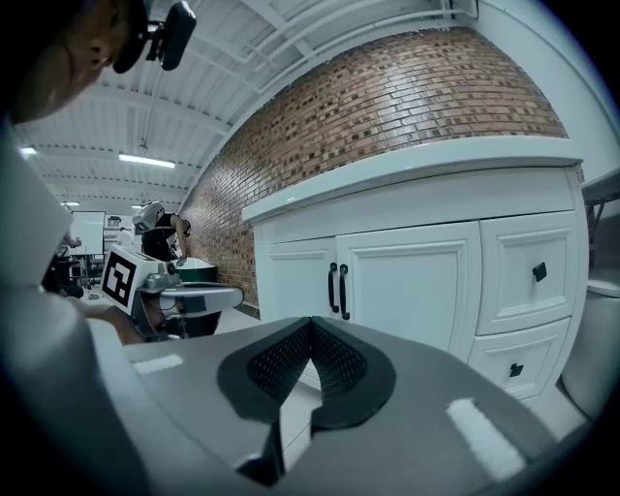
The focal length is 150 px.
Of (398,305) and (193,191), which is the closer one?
(398,305)

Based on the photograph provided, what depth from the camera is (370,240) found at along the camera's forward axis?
288 millimetres

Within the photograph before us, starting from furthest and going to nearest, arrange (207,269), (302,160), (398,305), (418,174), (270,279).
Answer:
1. (207,269)
2. (302,160)
3. (270,279)
4. (398,305)
5. (418,174)

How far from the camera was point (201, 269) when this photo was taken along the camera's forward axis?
68.33 inches

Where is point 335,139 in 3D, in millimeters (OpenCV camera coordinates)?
(154, -672, 799)

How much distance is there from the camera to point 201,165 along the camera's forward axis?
2.706m

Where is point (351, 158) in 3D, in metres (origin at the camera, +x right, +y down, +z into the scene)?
(0.228, -0.505, 0.751)

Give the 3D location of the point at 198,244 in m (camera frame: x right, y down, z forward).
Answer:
(-2.285, -0.039, 2.533)

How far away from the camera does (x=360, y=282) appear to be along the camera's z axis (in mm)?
302

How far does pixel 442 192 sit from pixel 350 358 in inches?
12.01

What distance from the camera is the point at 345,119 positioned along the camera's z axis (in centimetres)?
74.9

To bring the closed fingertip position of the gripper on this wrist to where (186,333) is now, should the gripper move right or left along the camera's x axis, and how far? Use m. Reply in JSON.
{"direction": "left", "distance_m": 0.179}

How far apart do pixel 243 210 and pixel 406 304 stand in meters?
0.550

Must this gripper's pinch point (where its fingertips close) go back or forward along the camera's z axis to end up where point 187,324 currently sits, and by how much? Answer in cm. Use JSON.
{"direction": "forward", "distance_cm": 5.4}

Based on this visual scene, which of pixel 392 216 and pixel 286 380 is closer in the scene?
pixel 286 380

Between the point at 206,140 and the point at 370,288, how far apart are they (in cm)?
349.2

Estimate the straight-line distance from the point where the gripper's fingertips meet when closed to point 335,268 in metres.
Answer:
0.235

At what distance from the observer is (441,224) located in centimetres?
21.4

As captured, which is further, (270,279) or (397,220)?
(270,279)

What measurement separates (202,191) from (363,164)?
3.221 m

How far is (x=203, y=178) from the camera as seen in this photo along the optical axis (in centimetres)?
241.9

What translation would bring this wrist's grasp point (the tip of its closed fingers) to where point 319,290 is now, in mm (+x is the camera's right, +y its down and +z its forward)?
(27, 59, 261)

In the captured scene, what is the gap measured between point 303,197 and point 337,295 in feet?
0.809

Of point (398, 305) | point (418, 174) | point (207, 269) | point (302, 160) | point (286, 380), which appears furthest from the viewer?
point (207, 269)

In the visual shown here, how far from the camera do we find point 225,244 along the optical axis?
1.704m

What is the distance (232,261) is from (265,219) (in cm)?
136.3

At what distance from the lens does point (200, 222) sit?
7.981 feet
